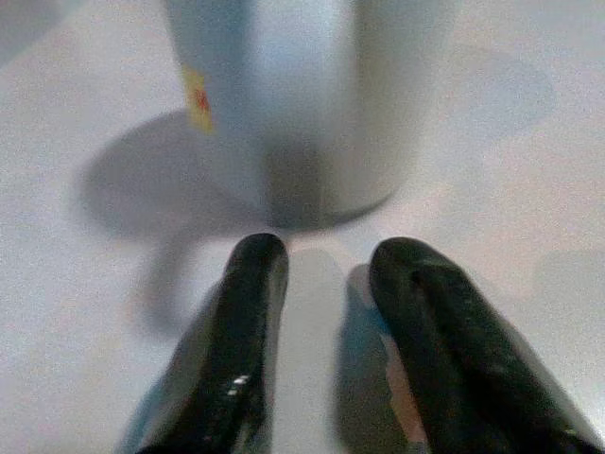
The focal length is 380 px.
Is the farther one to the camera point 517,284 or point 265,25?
point 517,284

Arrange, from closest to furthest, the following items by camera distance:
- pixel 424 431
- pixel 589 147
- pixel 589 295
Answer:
pixel 424 431
pixel 589 295
pixel 589 147

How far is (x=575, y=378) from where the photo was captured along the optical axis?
0.296ft

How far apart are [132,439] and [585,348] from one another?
0.11m

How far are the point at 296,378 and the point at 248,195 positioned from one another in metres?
0.06

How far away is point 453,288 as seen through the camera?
71 millimetres

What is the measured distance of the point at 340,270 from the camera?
0.11 meters

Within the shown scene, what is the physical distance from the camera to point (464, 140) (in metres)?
0.15

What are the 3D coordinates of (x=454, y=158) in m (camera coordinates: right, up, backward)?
(0.056, 0.024, -0.142)

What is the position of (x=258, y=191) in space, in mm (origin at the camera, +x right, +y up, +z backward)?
(-13, 9, -113)

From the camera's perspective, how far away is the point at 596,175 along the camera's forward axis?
131 mm

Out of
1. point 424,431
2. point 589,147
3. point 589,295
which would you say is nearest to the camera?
point 424,431

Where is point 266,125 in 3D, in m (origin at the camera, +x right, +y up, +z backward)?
(-0.009, 0.024, -0.093)

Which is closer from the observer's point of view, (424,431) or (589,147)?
(424,431)

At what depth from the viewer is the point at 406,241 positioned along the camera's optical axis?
0.10 metres

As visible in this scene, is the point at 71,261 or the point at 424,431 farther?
the point at 71,261

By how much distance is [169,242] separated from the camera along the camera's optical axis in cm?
11.9

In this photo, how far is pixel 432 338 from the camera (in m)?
0.07

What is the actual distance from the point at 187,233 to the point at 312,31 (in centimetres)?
7.1

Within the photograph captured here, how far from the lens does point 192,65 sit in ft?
0.30

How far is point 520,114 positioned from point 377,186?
0.08 m
